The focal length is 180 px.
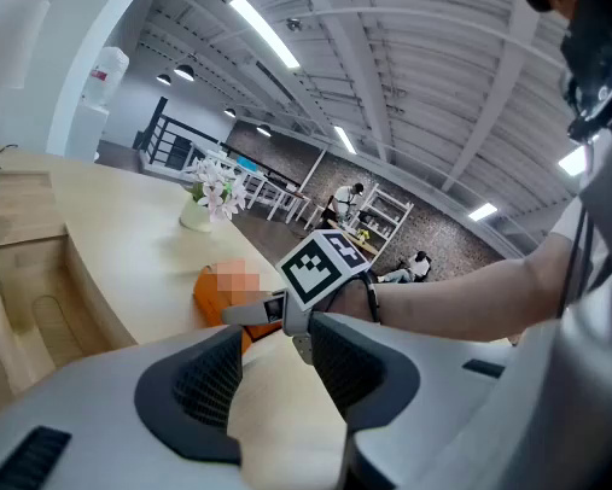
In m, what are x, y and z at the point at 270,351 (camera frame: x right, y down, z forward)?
(-0.061, 0.205, 0.319)

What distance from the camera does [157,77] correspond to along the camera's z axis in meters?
2.559

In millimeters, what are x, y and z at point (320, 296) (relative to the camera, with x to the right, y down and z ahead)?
(16, 54, 189)

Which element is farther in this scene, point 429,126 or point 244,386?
point 429,126

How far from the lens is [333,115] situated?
379.3cm

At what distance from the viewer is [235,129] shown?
14.938 ft

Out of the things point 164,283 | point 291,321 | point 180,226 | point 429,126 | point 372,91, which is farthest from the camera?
point 429,126

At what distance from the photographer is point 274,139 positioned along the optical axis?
455.4cm

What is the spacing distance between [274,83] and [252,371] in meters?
4.576

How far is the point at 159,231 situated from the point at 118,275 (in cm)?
18.3

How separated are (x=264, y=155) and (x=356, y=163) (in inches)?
98.47

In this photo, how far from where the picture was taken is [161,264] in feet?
0.937

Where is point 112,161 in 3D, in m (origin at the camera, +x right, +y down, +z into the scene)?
(-2.969, -1.284, 1.706)

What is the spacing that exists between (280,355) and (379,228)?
4.565m

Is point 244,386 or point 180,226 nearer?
point 244,386

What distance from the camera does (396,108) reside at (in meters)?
2.515

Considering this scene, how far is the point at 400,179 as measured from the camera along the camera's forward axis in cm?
431.7

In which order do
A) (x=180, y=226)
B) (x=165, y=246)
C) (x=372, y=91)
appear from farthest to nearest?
(x=372, y=91)
(x=180, y=226)
(x=165, y=246)

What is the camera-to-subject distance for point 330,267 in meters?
0.192

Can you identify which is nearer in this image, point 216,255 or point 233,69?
point 216,255

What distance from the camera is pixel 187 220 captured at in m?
0.429

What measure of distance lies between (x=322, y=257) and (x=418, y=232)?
5.013m

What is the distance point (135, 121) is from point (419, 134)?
642.7 cm
